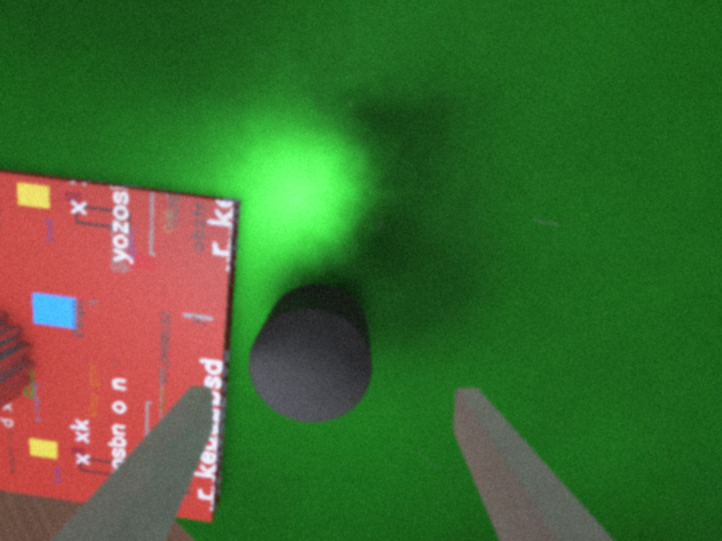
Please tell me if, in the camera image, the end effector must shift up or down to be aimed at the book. up
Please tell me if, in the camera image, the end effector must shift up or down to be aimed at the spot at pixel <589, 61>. up
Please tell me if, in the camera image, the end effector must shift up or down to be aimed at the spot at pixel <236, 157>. up
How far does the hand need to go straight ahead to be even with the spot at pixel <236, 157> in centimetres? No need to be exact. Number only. 7
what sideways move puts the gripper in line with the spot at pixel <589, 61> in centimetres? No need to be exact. 9 right
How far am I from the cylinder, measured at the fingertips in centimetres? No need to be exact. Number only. 4
